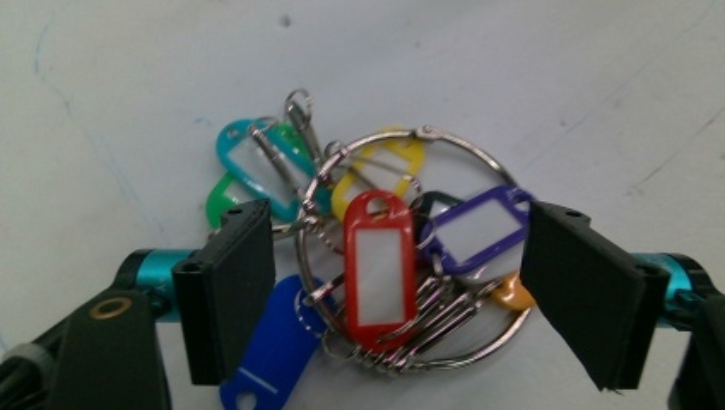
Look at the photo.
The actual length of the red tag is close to 5 cm.
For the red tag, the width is 2 cm.
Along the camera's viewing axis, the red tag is 11 cm out.
